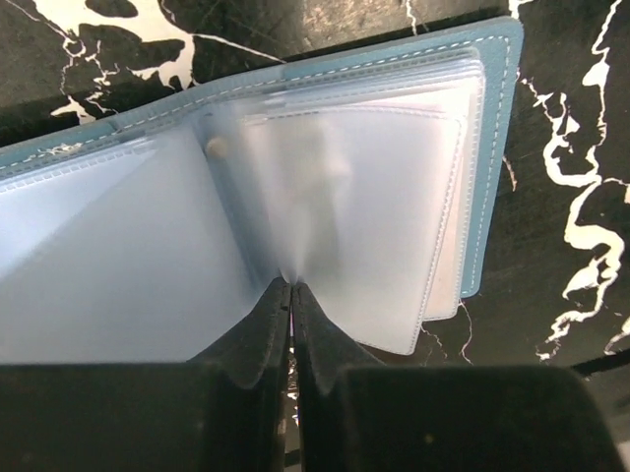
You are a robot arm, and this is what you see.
The nearer to the camera, of the spot at pixel x=33, y=57 and the spot at pixel x=553, y=200, is the spot at pixel x=33, y=57.
Taking depth into account, the spot at pixel x=33, y=57 and the spot at pixel x=275, y=38 are 5.5 cm apart.
Of the spot at pixel x=490, y=309 and the spot at pixel x=334, y=156, the more distant from the viewpoint is the spot at pixel x=490, y=309.
Depth comparison of the spot at pixel x=275, y=38 and the spot at pixel x=57, y=443: the farther is the spot at pixel x=275, y=38.
The spot at pixel x=110, y=99 is at a depth of 10.2 cm.
The real-world distance between the spot at pixel x=334, y=156 and the spot at pixel x=110, y=99 is approximately 5.7 cm.
